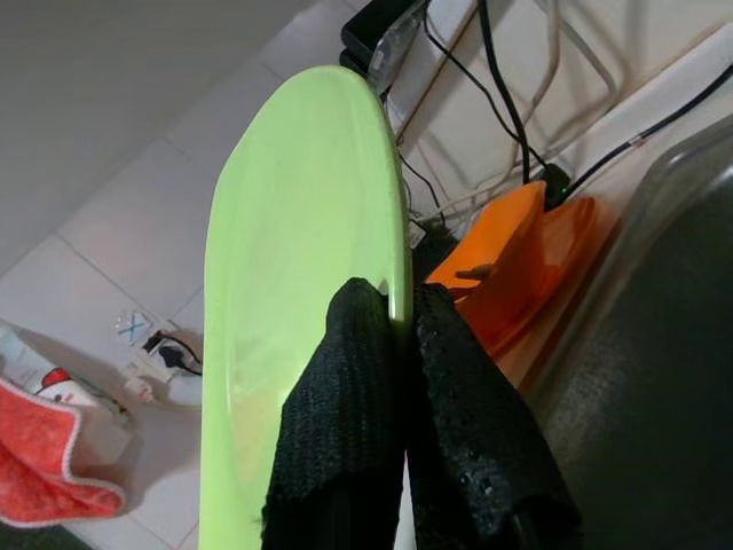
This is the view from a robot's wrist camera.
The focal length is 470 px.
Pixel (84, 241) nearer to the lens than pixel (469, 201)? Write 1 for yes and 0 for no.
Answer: 0
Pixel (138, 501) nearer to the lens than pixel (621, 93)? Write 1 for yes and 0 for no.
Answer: 0
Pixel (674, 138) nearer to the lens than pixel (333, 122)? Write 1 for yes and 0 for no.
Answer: 0
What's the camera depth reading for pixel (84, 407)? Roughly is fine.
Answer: I'd say 89 centimeters.
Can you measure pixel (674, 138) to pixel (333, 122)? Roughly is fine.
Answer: 34 centimeters
